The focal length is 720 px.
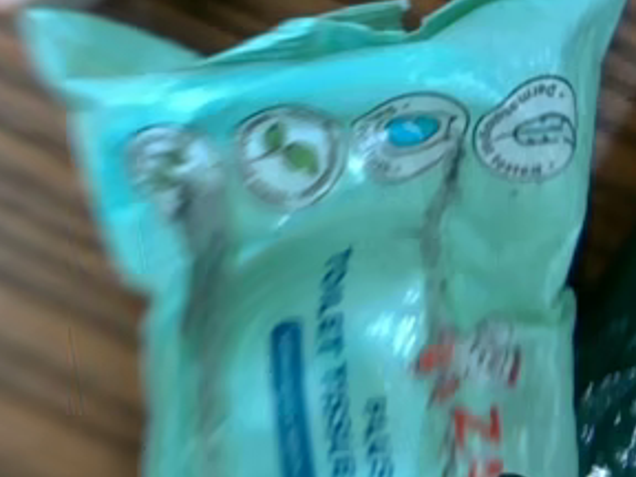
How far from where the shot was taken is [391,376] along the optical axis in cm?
10.8

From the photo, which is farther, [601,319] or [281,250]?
[601,319]

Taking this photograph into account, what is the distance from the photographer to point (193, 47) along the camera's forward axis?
11.9 centimetres

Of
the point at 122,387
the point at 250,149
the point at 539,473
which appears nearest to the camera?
the point at 250,149

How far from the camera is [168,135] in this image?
0.295ft

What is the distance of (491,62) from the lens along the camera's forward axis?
0.088 m

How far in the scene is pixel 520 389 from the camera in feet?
0.369

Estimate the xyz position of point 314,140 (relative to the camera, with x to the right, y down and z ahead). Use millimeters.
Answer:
(-1, -12, 90)

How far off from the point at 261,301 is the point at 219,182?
19mm

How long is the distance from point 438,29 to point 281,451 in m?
0.064

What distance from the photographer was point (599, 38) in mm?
96

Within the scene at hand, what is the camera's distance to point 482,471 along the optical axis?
4.48 inches

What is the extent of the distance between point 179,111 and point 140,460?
0.279ft

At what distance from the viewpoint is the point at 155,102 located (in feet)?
0.289

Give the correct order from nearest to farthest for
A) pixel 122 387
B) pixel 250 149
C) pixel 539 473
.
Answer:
pixel 250 149 < pixel 539 473 < pixel 122 387

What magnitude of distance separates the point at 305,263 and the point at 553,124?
0.036 metres

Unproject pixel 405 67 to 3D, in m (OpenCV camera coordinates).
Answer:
(0.010, -0.020, 0.085)

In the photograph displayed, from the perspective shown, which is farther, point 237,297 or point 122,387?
point 122,387

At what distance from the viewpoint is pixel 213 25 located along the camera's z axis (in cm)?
11.8

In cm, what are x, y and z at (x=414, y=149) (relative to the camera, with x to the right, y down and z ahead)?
(1.1, -1.1, 9.2)

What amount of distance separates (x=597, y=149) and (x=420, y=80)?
0.189 feet

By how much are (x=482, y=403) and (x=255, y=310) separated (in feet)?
0.123

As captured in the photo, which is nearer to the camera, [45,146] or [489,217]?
[489,217]
